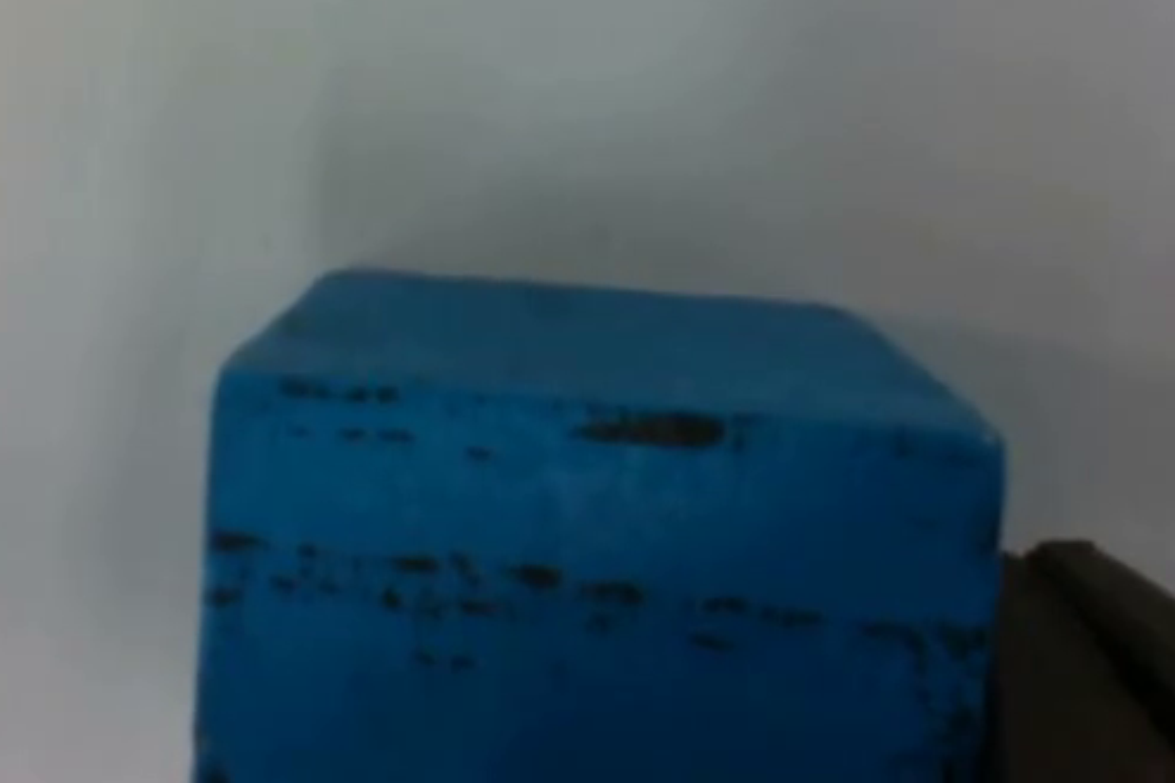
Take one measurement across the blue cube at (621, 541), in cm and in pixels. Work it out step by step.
Physical size ≈ 5.1 cm
Edge pixels: (207, 526), (996, 555)
Apparent size = √((996 − 207)² + (555 − 526)²) = 790 px
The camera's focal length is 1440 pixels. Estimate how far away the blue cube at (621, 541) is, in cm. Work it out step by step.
Distance = focal length × physical size ÷ apparent size = 1440 × 5.1 ÷ 790 = 9.3 cm
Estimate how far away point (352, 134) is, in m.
0.14
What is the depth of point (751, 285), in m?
0.14
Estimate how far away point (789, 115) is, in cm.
14.1
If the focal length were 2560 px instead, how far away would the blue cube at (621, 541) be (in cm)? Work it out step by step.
Distance = focal length × physical size ÷ apparent size = 2560 × 5.1 ÷ 790 = 16.5 cm
